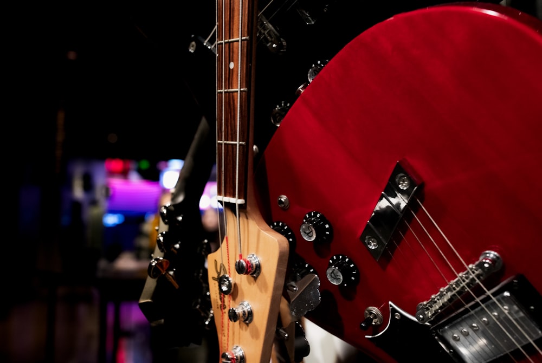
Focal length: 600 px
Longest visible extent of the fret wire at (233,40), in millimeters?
Around 44 mm long.

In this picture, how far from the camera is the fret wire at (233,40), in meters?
0.794 m from the camera.

